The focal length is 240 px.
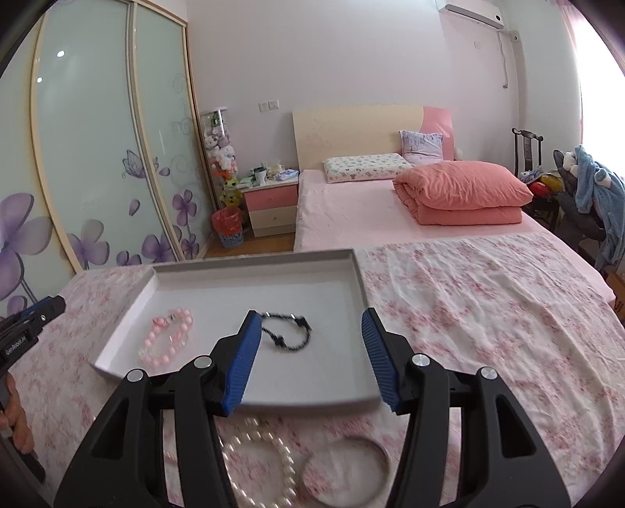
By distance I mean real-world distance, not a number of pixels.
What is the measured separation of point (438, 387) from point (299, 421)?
0.152 metres

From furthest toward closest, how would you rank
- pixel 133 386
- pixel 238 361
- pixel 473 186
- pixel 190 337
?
pixel 473 186
pixel 190 337
pixel 238 361
pixel 133 386

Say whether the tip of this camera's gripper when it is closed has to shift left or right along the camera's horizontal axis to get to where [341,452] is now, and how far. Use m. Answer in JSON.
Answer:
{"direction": "right", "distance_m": 0.021}

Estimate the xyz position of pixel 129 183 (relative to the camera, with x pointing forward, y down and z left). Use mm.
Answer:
(1066, -413, 1071)

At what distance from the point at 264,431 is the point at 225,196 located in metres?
2.096

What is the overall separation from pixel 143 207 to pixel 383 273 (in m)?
1.479

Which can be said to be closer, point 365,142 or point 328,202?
point 328,202

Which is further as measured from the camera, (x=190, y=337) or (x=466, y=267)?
(x=466, y=267)

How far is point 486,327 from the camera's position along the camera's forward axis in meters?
0.209

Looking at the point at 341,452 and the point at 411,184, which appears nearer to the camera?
the point at 341,452

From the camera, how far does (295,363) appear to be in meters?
0.215

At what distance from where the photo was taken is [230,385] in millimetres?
67

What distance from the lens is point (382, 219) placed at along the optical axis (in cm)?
114.1

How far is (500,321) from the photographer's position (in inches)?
8.19

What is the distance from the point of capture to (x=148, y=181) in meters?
1.245

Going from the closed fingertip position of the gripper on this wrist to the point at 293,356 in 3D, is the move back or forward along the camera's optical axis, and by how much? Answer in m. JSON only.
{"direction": "forward", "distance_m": 0.094}

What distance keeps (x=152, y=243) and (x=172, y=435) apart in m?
1.470

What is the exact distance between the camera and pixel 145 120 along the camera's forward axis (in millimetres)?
1109

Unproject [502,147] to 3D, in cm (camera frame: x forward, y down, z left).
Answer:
(188.7, -120.9, -216.3)

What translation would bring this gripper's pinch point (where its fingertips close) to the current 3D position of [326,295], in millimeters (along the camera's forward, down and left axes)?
(165, 14, -16)

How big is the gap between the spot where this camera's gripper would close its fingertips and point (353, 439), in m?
0.114

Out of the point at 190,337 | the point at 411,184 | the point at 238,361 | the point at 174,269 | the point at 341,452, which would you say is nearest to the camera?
the point at 238,361

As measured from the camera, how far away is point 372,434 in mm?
146

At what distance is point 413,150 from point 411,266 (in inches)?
74.18

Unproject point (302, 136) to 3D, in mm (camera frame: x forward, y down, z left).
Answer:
(1893, -997, 82)

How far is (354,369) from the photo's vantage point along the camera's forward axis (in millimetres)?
201

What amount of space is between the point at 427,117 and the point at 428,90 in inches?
11.55
